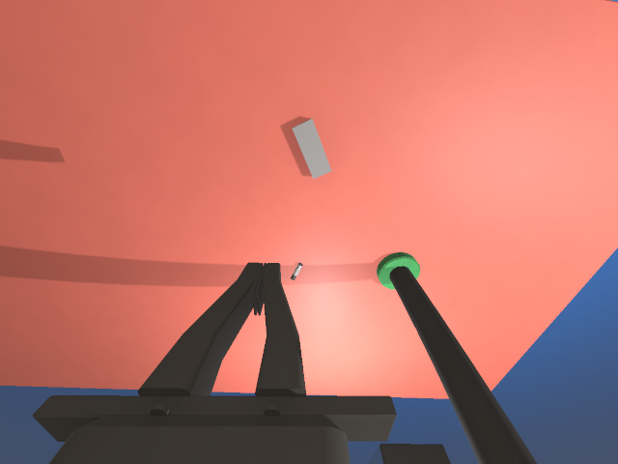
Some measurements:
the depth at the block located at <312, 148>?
357 millimetres.
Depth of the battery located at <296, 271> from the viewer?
481 millimetres.
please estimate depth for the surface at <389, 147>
378 millimetres.
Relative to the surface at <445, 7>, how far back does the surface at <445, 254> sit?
187 millimetres.
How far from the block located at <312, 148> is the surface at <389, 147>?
134 millimetres.
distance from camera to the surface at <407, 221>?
444 millimetres.
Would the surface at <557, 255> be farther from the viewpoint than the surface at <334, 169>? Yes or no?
Yes.
